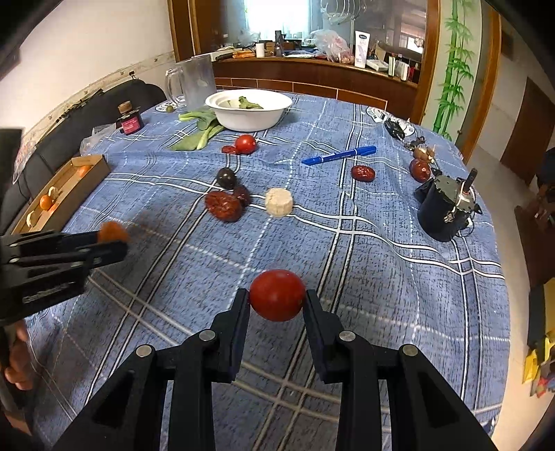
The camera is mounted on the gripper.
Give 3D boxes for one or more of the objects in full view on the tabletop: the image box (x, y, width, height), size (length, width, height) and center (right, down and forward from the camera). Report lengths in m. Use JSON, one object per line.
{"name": "dried red date", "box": [205, 192, 38, 30], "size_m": [0.041, 0.022, 0.020], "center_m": [-0.055, -0.017, 0.208]}

